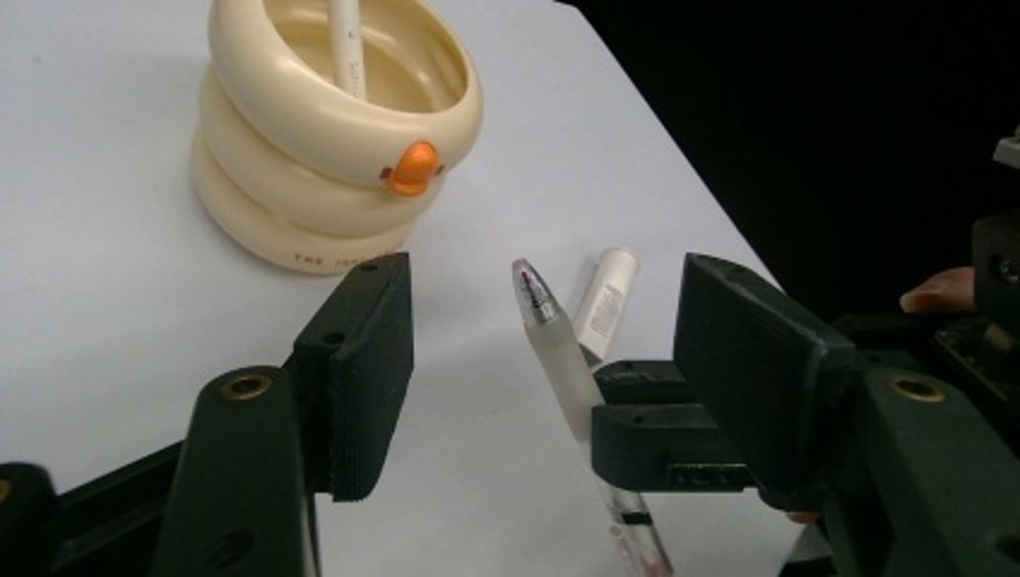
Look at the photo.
Input: Am I right that the small white tube at (x=605, y=301) is wider than 1.2 cm?
Options: Yes | No
Output: Yes
